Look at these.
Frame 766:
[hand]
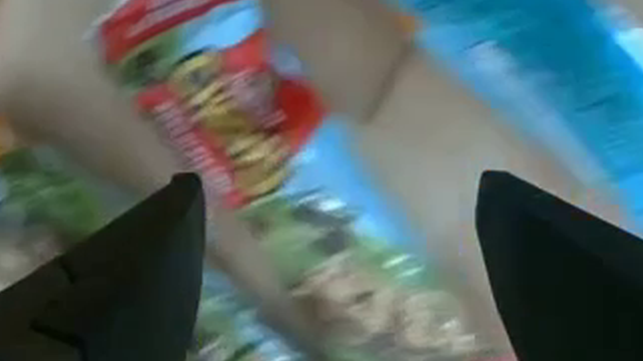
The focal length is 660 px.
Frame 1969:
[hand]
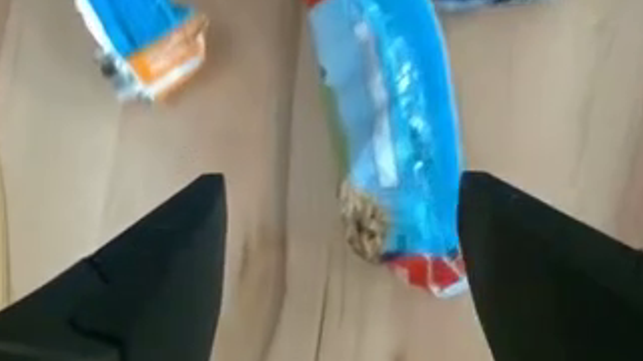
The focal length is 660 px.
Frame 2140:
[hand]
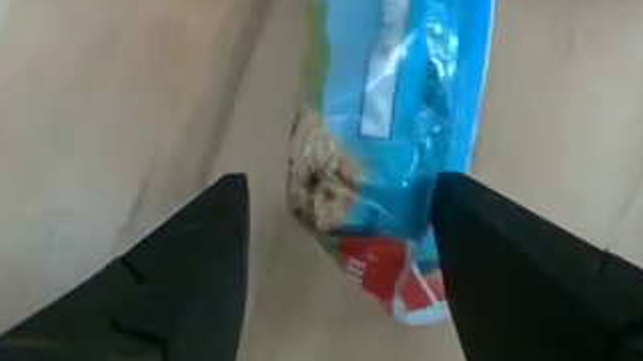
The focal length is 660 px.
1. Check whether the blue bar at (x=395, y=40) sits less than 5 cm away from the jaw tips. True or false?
true
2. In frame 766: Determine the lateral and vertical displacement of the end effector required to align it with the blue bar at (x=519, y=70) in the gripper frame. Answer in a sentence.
To point right at the blue bar at (x=519, y=70), I need to shift 3.5 cm right and 1.4 cm up.
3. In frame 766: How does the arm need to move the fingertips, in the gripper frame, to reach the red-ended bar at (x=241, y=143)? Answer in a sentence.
Expressed in the hand's own frame, the displacement to the red-ended bar at (x=241, y=143) is 2.1 cm left, 0.0 cm up and 2.4 cm forward.
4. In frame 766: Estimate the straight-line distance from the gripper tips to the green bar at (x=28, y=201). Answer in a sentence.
The distance separating the green bar at (x=28, y=201) from the fingertips is 7.0 cm.
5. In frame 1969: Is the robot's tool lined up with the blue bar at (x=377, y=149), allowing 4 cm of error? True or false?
true
